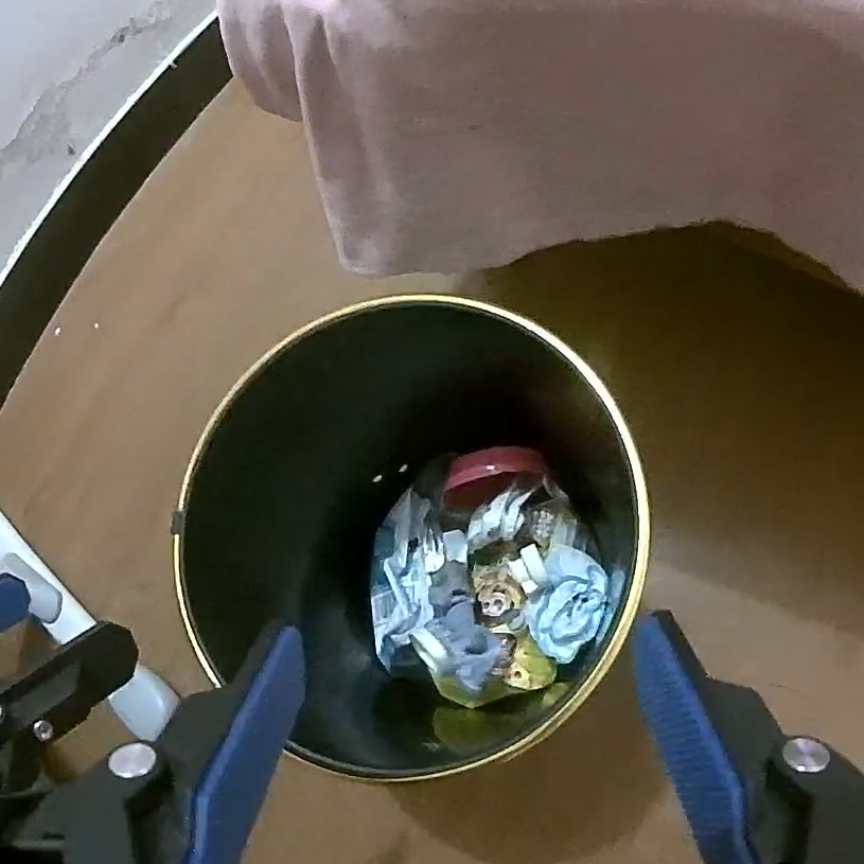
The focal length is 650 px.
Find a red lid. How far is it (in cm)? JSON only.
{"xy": [477, 477], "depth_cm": 44.0}
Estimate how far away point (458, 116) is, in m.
0.26
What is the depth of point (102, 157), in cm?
73.6
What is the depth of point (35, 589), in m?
0.58
